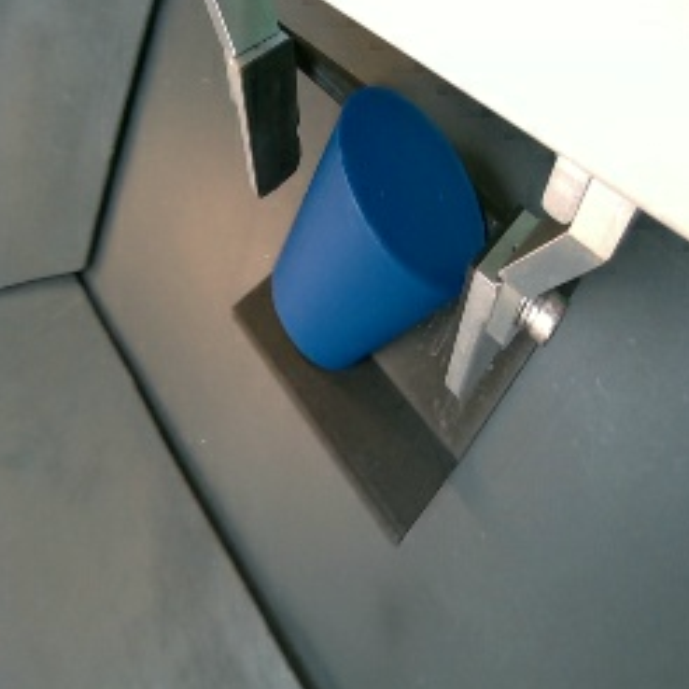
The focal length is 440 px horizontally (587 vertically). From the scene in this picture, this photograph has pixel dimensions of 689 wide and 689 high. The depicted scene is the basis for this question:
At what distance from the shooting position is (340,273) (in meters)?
0.151

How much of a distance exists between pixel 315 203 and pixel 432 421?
97 millimetres

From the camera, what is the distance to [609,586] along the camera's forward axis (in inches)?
6.98

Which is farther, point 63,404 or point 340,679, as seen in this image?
point 63,404

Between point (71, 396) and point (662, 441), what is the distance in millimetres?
365

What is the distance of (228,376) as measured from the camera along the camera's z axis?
28.5 cm

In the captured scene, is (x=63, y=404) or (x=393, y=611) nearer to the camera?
(x=393, y=611)

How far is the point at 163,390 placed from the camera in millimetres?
322

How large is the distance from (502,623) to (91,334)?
0.328m

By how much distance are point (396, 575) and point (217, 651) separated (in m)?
0.121

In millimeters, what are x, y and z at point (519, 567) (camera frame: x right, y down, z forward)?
(78, 75, 196)

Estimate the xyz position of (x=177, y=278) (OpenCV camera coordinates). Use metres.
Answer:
(-0.117, -0.035, 0.303)

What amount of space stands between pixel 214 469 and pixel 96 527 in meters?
0.083

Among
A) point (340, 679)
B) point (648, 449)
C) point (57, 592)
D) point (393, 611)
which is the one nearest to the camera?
point (648, 449)

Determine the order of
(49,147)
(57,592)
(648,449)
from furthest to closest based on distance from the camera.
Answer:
(49,147) > (57,592) > (648,449)

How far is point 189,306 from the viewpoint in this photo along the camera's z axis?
30.0cm

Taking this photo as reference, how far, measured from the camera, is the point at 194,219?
290mm

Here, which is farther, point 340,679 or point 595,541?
point 340,679

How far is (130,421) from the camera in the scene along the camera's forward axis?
1.046 ft

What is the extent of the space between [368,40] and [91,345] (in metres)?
0.273

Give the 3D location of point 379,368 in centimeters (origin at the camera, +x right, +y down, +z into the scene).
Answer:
(1.7, 0.9, 21.6)

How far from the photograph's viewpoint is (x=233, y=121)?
26.4 cm

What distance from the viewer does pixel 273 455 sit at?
269 mm
